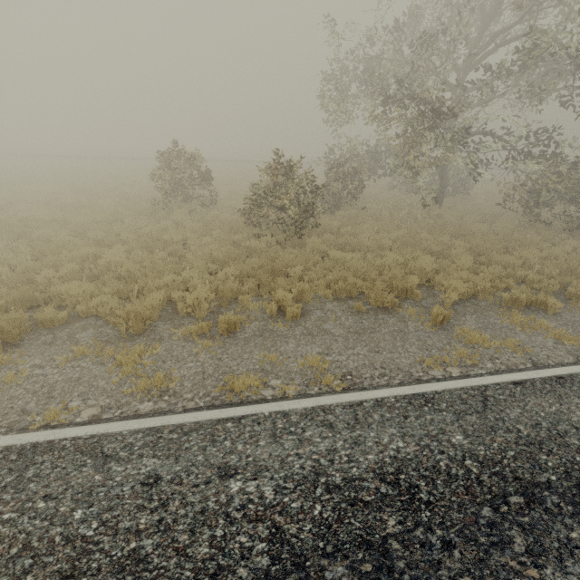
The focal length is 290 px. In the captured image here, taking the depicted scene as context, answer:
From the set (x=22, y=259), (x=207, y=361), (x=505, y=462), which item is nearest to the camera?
(x=505, y=462)

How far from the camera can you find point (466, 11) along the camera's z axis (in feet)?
48.9

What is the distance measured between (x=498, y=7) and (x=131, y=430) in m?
19.2

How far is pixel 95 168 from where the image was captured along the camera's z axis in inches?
1119

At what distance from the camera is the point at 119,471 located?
329 centimetres

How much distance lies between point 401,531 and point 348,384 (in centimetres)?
214

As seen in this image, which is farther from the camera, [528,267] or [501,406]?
[528,267]

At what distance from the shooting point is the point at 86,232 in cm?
1065

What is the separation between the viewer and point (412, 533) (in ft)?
9.26

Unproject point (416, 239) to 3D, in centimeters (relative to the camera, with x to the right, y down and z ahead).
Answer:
(498, -198, 1141)

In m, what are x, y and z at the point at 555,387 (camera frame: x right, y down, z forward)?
(4.30, 1.57, 4.69)

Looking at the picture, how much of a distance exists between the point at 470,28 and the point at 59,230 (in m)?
20.4

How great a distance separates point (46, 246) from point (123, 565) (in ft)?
29.7

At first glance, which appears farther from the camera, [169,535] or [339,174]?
[339,174]

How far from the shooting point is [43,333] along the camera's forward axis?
19.0 feet

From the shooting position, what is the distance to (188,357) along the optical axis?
17.4ft

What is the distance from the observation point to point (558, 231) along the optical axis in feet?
43.4

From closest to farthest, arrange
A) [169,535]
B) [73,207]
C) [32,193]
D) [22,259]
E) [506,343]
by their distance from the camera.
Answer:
1. [169,535]
2. [506,343]
3. [22,259]
4. [73,207]
5. [32,193]

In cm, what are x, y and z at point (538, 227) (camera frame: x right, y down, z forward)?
(1094, -273, 1276)

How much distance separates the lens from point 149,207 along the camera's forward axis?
46.8 ft

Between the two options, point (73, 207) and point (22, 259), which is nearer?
point (22, 259)

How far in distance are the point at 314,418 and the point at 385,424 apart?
96 centimetres
